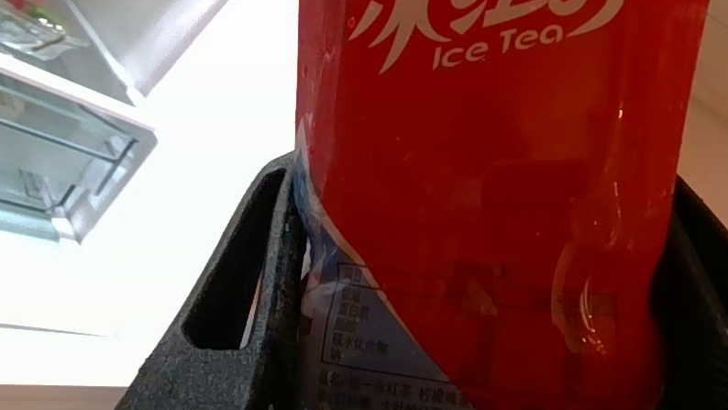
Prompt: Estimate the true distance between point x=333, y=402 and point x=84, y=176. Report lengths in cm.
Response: Approximately 39.4 cm.

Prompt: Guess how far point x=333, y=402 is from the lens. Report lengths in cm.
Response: Its depth is about 7.9 cm.

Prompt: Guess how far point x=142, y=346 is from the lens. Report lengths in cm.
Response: That's 36.6 cm.

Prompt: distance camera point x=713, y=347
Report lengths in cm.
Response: Somewhere near 6.9 cm.

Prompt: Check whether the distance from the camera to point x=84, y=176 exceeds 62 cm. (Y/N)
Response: N

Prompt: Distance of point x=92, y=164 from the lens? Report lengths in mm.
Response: The camera is 419 mm from point x=92, y=164.

